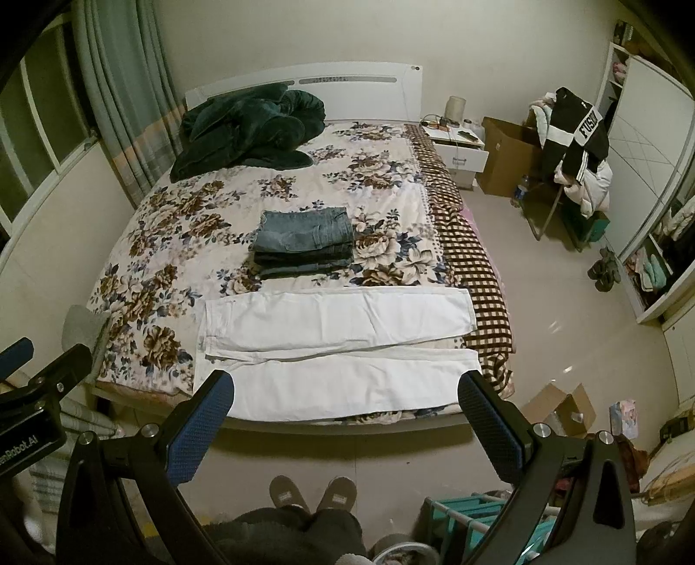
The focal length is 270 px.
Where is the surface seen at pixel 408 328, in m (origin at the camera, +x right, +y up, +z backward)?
(0.164, -0.086, -0.643)

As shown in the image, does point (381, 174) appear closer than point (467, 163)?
Yes

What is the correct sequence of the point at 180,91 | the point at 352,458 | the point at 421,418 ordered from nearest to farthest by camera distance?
the point at 421,418 → the point at 352,458 → the point at 180,91

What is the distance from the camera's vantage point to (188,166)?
1108mm

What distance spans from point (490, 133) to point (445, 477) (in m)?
2.102

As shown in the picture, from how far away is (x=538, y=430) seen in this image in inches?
2.59

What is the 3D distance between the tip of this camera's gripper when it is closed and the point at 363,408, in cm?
49.1

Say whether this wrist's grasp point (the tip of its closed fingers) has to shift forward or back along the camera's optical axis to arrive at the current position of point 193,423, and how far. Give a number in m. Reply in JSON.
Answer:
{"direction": "back", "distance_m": 0.050}

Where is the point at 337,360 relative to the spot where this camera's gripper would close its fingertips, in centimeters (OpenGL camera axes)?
(-1.3, -12.5, -49.6)

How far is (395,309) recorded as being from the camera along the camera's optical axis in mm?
669

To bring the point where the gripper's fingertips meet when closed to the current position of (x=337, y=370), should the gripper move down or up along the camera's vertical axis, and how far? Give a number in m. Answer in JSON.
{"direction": "down", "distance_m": 0.145}

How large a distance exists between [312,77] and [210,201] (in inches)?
42.88

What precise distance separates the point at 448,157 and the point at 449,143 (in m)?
0.097

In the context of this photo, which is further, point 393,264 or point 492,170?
point 492,170

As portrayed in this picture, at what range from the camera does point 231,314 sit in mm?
681

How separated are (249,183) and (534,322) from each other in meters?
1.602

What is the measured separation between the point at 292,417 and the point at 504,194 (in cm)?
213.4

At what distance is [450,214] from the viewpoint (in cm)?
88.5

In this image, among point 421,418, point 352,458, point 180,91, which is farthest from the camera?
point 180,91

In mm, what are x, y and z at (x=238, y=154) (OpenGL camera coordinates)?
(-499, 668, -1090)

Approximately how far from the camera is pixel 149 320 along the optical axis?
69.1 cm

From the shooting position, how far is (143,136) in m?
1.044

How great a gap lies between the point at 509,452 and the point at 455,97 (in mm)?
2076

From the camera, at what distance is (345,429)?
0.609m

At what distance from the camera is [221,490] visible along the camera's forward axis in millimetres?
736

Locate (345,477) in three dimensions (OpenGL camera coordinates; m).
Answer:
(0.010, -0.647, -0.778)
